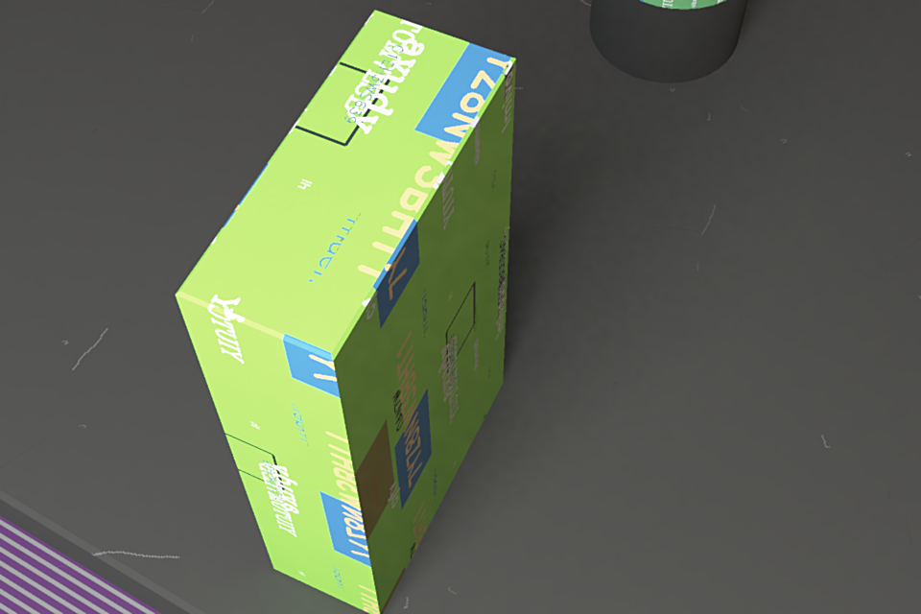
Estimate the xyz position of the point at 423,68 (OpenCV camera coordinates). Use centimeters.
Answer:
(-0.9, -5.5, 30.0)

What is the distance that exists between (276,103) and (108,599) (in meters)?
0.925

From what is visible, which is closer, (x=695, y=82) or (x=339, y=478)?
(x=339, y=478)

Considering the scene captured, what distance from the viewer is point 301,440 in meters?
0.303

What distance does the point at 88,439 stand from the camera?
0.427 metres

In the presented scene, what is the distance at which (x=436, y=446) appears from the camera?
378 mm

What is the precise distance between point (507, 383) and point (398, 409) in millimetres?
119

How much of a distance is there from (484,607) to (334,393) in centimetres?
14.7

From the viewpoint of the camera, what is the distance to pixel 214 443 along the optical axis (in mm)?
426

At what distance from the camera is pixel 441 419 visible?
0.370m

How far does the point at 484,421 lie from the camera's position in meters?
0.429

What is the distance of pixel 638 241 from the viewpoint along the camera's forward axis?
46.7cm

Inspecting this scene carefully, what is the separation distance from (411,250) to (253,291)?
0.118 ft

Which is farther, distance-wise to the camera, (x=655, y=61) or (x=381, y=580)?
(x=655, y=61)

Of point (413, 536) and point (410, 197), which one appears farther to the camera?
point (413, 536)

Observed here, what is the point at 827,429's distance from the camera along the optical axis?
0.427 meters

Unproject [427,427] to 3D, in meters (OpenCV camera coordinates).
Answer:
(-0.009, 0.033, 0.357)
